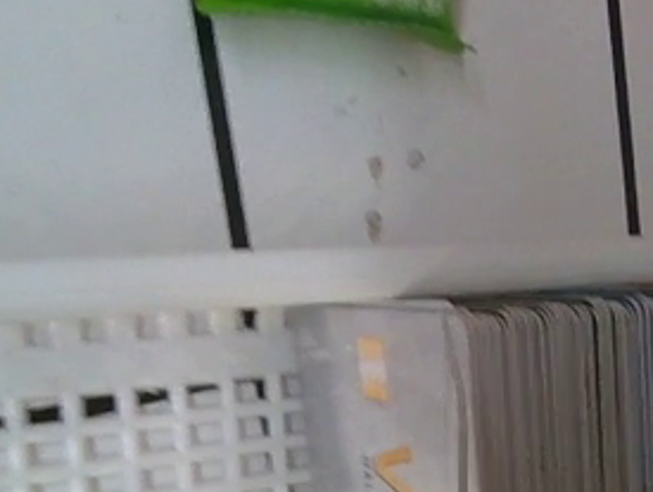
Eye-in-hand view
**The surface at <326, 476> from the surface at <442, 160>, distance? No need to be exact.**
3 inches

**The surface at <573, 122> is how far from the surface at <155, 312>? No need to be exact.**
4 inches

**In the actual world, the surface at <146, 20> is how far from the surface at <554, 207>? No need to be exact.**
4 inches

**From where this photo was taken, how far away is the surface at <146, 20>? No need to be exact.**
7 inches

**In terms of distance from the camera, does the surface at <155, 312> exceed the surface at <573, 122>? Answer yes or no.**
no

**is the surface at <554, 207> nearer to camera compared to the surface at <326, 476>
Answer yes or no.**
no

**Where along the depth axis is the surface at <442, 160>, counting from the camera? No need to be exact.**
8 inches

